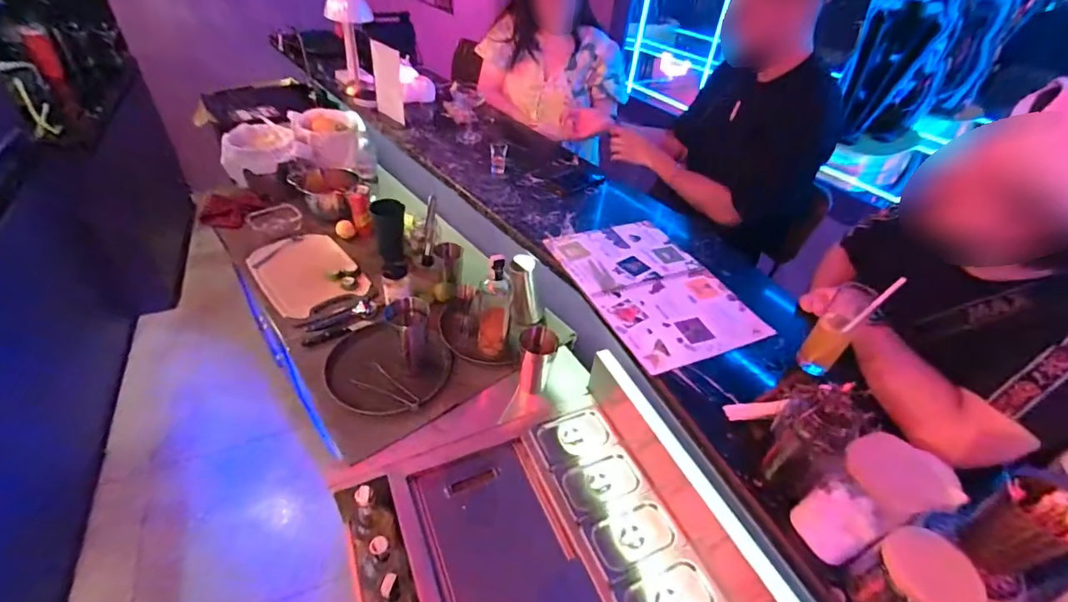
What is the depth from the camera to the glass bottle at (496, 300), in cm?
109.4
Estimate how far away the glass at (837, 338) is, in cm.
78.6
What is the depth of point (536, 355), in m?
1.03
